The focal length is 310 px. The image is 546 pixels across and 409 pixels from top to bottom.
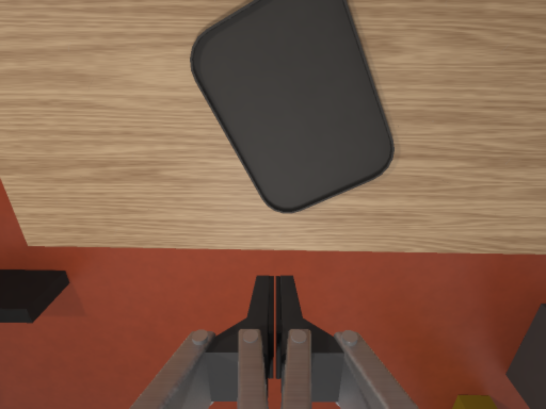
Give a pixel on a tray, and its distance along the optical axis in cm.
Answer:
(294, 99), 37.9 cm

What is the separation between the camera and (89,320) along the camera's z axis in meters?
1.558

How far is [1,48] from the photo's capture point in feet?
1.192

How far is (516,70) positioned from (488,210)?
0.187m

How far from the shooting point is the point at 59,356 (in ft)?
5.516

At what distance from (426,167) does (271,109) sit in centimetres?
22.4

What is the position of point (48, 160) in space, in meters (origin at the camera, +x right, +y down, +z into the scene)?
(-0.310, -0.061, 0.423)

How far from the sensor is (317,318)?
152.4 centimetres

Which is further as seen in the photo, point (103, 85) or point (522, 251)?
point (522, 251)

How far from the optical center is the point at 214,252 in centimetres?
136.4

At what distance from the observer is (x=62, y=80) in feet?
1.238

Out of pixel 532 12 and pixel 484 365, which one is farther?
pixel 484 365

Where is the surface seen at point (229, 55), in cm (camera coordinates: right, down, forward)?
(-5.1, -17.5, 35.9)

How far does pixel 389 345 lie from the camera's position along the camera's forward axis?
1.595m

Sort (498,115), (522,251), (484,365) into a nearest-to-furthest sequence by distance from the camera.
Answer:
1. (498,115)
2. (522,251)
3. (484,365)

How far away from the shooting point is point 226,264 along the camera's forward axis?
1.391m

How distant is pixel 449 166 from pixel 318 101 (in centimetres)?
20.2

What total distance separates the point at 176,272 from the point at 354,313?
0.882m
